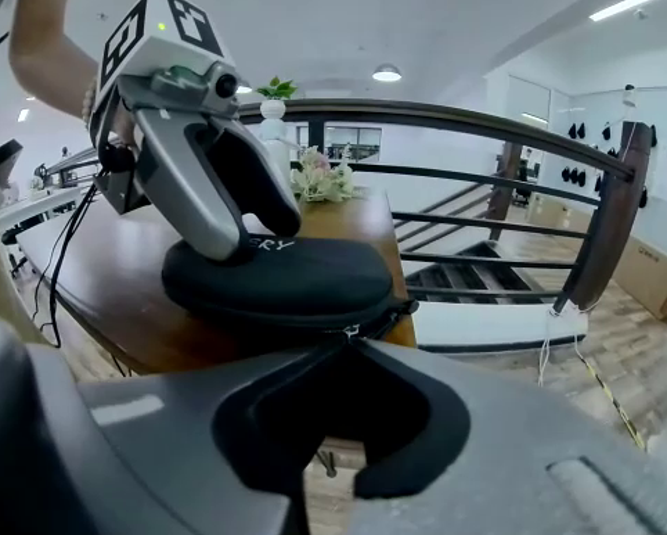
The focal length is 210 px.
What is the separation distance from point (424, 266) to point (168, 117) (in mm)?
2251

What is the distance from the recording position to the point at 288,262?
111 mm

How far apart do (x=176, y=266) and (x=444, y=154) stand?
2727mm

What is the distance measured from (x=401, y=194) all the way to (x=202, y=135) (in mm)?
2302

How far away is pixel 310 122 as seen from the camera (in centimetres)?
64.9

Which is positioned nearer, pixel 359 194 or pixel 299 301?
pixel 299 301

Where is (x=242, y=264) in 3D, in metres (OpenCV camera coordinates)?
(-0.050, -0.001, 0.111)

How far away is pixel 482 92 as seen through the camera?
2.019 meters

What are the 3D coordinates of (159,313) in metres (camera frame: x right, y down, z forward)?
(-0.145, 0.043, 0.149)

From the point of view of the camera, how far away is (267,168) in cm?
15.3

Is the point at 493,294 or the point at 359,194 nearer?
the point at 359,194

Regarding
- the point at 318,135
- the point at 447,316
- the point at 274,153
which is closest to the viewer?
the point at 274,153

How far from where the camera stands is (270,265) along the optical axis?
4.33 inches

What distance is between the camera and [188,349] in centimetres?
12.4

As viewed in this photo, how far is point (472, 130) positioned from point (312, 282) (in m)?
0.831

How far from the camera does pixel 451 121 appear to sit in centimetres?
54.3

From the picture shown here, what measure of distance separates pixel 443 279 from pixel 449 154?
4.871 ft

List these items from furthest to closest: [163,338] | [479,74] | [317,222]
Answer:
[479,74]
[317,222]
[163,338]

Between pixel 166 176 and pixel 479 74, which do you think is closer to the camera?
pixel 166 176

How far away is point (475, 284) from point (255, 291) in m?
2.154

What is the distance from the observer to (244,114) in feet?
2.082

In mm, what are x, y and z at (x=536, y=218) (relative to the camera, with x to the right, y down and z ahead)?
(3361, -705, 2498)

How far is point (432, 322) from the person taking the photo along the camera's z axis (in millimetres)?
1037
